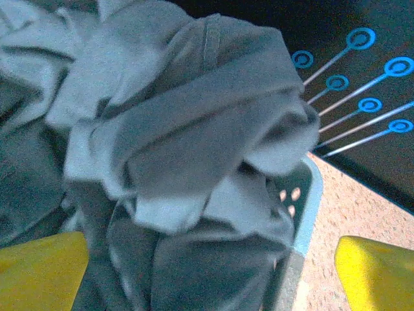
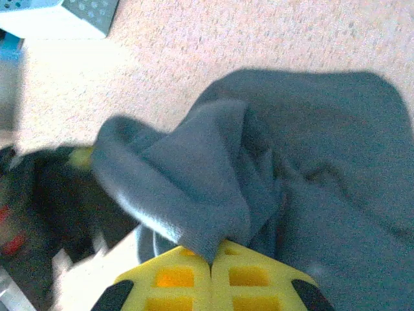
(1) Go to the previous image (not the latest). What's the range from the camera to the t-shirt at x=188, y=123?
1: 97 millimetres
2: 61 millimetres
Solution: 1: 97 millimetres
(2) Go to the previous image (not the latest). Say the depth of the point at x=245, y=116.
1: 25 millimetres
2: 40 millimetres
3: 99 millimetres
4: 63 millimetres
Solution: 3: 99 millimetres
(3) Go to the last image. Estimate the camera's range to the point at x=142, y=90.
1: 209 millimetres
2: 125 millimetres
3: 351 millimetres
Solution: 3: 351 millimetres
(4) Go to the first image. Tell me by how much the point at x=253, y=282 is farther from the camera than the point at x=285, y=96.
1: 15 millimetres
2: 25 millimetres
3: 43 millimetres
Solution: 3: 43 millimetres
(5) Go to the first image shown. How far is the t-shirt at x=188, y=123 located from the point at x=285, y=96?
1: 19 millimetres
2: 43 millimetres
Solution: 2: 43 millimetres
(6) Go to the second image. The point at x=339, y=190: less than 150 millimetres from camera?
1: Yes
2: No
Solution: 2: No
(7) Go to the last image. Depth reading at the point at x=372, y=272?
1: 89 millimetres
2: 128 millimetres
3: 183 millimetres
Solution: 3: 183 millimetres
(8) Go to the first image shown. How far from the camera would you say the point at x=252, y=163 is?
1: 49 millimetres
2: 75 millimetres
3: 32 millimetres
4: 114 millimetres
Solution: 4: 114 millimetres
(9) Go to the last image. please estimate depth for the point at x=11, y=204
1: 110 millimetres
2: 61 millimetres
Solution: 1: 110 millimetres
